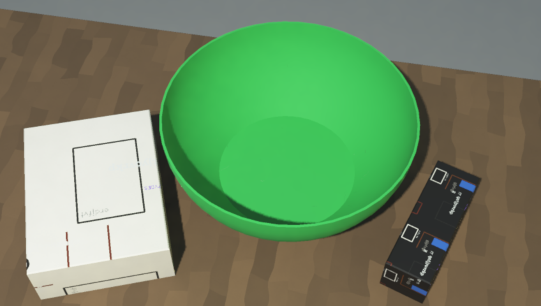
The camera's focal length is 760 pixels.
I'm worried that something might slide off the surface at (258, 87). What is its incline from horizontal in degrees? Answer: 51°
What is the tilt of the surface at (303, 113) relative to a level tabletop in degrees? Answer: 44°
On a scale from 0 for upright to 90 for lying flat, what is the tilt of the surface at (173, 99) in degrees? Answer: 10°
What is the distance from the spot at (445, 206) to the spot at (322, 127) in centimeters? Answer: 11.9 centimeters
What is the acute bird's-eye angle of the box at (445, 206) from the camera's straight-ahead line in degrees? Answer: 28°
